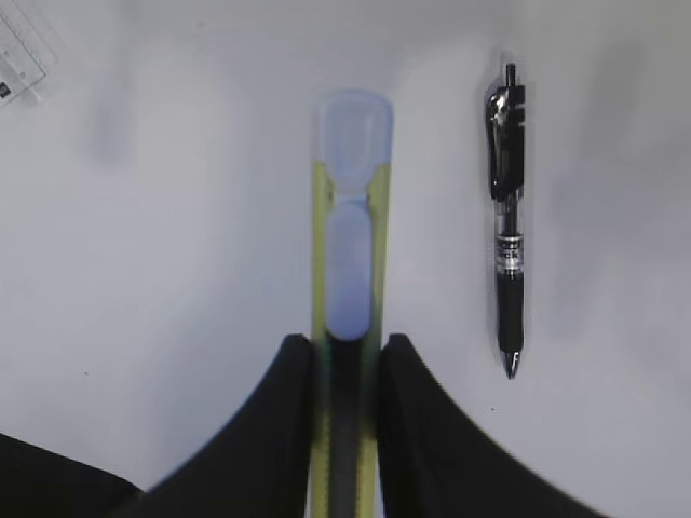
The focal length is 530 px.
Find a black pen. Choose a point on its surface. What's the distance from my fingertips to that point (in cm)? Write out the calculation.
Where the fingertips would meet: at (342, 350), depth: about 12.1 cm
Black pen: at (504, 112), depth: about 22.4 cm
Forward = object depth - fingertip depth = 22.4 - 12.1 = 10.3 cm
Right of the fingertips: about 6.7 cm
Down from the fingertips: about -7.9 cm
Distance = sqrt(forward^2 + right^2 + down^2) = sqrt(10.3^2 + 6.7^2 + (-7.9)^2) = 14.6 cm
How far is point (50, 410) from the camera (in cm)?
26.8
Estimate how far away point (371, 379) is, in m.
0.113
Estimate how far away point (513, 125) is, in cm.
22.5
